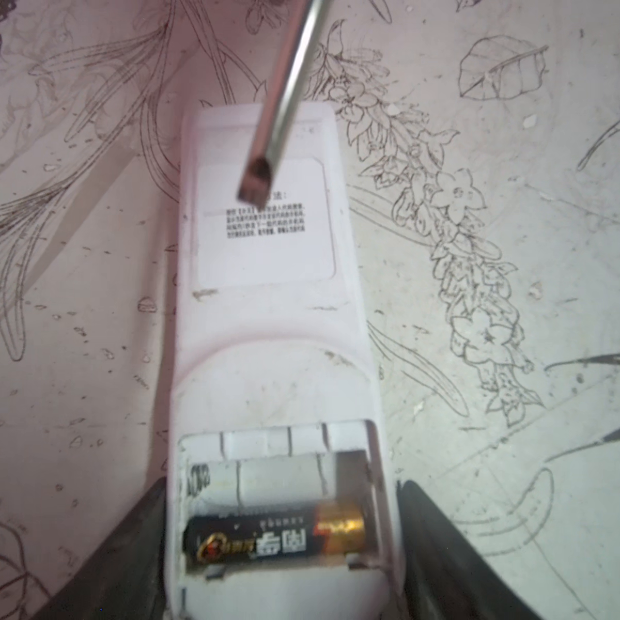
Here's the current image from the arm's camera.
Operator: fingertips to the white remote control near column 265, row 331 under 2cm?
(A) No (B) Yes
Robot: (A)
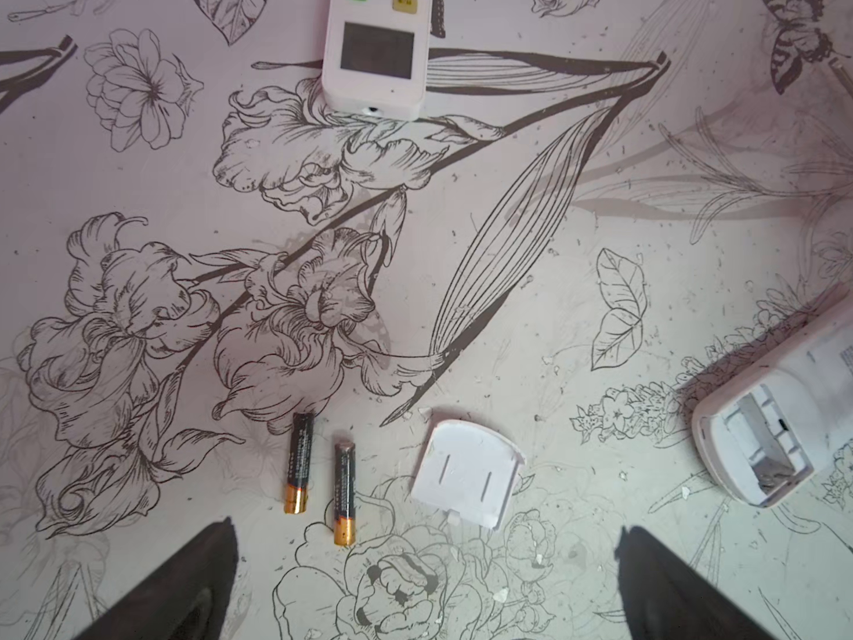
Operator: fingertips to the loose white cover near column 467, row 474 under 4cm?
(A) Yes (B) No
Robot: (B)
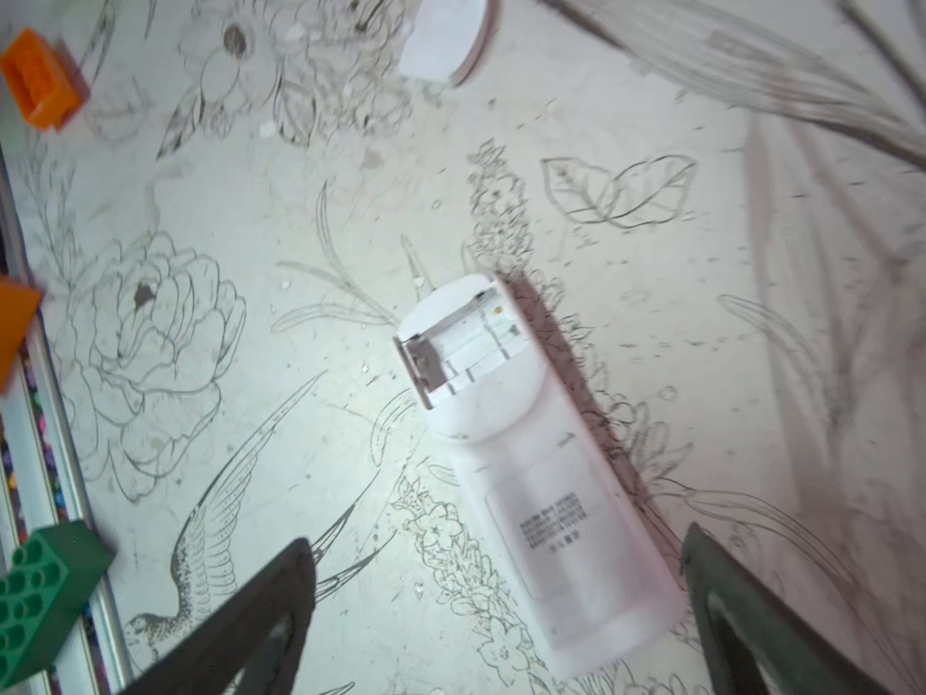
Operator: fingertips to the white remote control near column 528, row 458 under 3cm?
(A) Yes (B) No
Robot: (B)
